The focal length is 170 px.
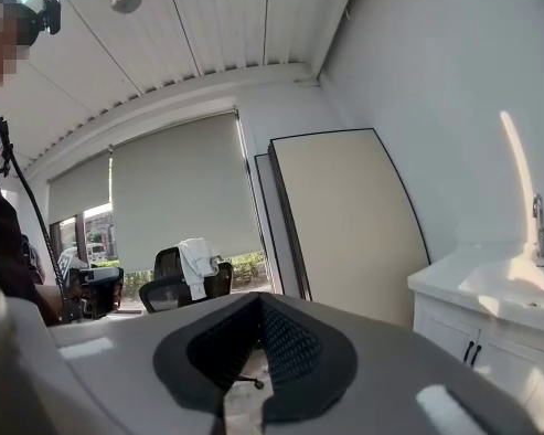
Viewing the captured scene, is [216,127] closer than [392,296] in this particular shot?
No

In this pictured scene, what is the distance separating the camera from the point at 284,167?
3.697ft

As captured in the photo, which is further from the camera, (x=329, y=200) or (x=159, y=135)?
(x=159, y=135)

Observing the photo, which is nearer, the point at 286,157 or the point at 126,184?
the point at 286,157

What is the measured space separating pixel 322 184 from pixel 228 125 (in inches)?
54.91

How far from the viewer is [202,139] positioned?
1.74 metres

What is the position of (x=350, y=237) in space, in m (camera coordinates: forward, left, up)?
(1.004, -0.492, -0.130)

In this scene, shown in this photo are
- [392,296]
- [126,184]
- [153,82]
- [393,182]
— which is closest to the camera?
[392,296]

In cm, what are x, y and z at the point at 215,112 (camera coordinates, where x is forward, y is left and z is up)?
(175.5, 67.5, 128.1)

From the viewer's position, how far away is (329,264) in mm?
965

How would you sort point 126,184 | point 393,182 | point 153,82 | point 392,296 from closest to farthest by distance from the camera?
point 392,296 → point 393,182 → point 153,82 → point 126,184

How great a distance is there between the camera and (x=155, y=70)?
3.836 ft

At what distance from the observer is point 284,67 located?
157.4cm

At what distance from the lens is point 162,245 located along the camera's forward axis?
1.63 meters

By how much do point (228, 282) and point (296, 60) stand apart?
2412 mm

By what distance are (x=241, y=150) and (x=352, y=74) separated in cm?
139.9

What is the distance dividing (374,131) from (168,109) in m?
2.19

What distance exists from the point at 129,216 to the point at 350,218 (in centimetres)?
227.4

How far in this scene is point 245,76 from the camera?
152.8 centimetres

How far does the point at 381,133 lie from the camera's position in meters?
1.18

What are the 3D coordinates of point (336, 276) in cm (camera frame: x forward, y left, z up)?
(94.7, -38.2, -35.3)

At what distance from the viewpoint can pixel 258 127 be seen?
1.61 meters

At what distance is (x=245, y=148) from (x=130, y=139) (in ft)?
5.31
